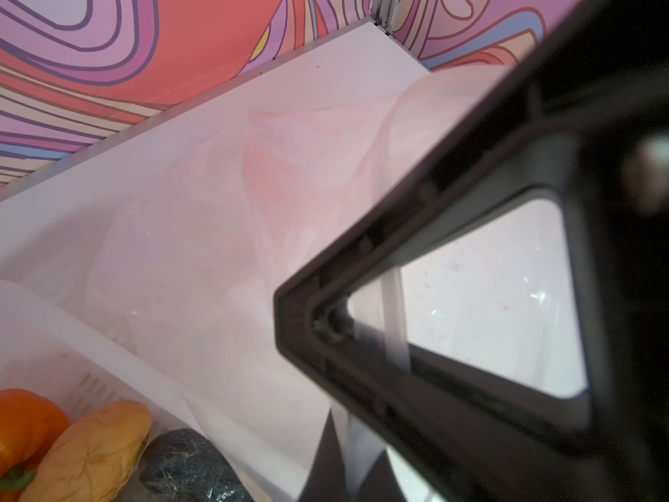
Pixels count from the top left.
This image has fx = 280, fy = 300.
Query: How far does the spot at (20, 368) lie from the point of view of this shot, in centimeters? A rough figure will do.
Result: Around 27 centimeters.
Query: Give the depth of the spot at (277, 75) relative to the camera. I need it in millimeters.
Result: Around 428 millimeters.
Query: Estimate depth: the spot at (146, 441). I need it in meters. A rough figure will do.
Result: Around 0.24 meters.
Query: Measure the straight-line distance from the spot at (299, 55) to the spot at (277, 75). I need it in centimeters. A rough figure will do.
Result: Around 7 centimeters.
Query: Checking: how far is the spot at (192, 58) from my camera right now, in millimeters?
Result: Around 388 millimeters.
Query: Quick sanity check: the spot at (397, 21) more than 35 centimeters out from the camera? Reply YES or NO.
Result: YES.
